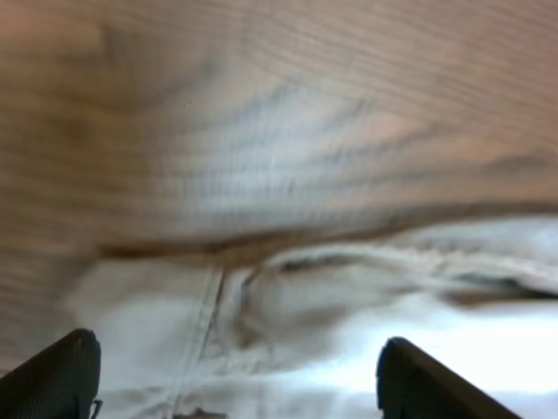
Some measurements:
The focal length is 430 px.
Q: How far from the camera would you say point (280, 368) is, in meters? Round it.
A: It's about 0.18 meters away.
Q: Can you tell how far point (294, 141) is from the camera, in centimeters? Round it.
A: I'd say 17 centimeters.
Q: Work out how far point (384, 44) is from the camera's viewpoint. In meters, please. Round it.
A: 0.17 meters, roughly.
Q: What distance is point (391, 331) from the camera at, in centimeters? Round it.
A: I'd estimate 19 centimeters.
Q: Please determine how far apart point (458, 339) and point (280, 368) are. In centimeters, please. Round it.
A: approx 8 centimeters
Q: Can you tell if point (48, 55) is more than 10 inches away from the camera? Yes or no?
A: no
